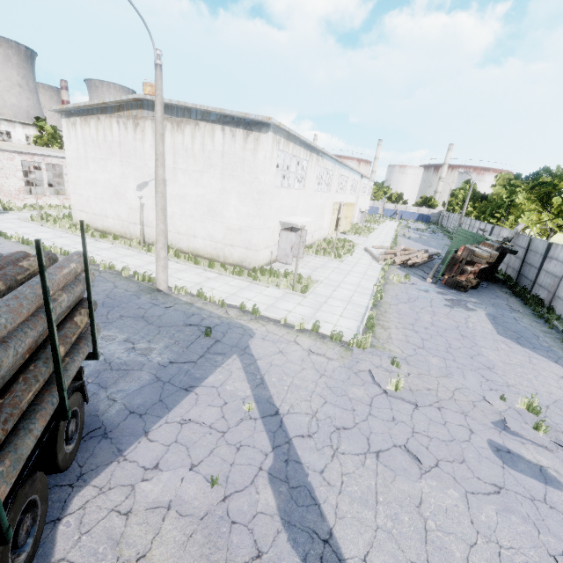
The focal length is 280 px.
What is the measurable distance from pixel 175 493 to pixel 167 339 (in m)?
4.99

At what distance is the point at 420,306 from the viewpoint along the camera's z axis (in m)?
14.8

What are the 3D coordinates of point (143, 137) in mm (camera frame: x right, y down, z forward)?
(-8589, -8973, 17562)

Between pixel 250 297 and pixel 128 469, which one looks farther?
pixel 250 297

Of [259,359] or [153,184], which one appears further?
[153,184]

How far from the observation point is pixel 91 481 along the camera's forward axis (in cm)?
481

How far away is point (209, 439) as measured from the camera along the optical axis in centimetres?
586

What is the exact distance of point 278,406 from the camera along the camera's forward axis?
6.94 meters

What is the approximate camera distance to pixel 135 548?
13.1 feet

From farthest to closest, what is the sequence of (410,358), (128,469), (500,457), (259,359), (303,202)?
(303,202)
(410,358)
(259,359)
(500,457)
(128,469)

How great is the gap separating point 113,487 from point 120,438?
3.32ft

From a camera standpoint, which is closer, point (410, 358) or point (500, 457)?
point (500, 457)

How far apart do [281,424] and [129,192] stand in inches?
743

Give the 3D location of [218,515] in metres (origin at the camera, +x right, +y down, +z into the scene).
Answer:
(-1.01, 3.76, 4.52)

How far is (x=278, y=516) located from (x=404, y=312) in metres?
11.2

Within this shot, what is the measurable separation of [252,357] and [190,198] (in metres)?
12.4

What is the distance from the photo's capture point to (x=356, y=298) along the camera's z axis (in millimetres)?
14773

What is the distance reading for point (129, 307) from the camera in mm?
10812

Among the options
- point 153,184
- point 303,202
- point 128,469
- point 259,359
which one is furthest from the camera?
point 303,202

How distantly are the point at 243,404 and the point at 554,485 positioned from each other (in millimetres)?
6795

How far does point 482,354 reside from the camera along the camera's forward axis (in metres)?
10.8

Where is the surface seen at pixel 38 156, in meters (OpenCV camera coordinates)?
(-23.46, -12.09, 27.16)

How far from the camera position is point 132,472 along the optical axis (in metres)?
5.03
